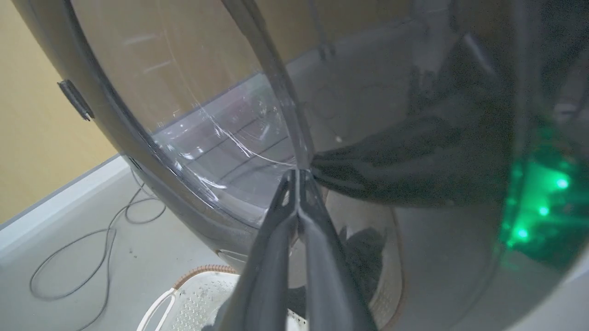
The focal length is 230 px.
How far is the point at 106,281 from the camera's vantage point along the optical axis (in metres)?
0.61

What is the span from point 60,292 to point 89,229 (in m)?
0.21

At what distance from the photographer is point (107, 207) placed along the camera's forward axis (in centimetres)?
82.5

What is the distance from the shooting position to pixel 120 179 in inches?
36.93

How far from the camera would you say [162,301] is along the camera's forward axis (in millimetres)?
394

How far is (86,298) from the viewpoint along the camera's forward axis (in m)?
0.58

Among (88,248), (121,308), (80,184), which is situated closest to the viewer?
(121,308)

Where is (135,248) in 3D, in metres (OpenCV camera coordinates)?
(-0.486, 0.262, 0.678)

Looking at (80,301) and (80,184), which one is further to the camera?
(80,184)

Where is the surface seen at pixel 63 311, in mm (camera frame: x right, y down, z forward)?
(-617, 396, 559)

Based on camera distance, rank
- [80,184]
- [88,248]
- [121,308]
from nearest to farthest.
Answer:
[121,308]
[88,248]
[80,184]

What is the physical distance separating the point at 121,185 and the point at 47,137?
0.29 meters

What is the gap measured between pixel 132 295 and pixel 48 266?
37.0 centimetres

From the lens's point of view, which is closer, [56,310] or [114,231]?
[56,310]

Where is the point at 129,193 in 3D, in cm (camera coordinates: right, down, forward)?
(-64.3, 11.5, 86.5)

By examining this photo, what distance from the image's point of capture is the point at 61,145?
0.78 metres

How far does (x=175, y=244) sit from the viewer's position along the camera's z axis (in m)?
0.67

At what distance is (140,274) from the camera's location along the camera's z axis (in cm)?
61.3

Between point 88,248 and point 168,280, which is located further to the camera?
point 88,248

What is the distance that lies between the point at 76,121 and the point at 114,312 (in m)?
0.69

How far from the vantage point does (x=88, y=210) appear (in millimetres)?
826

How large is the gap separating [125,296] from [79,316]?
0.408 ft

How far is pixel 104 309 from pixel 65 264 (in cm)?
25.6
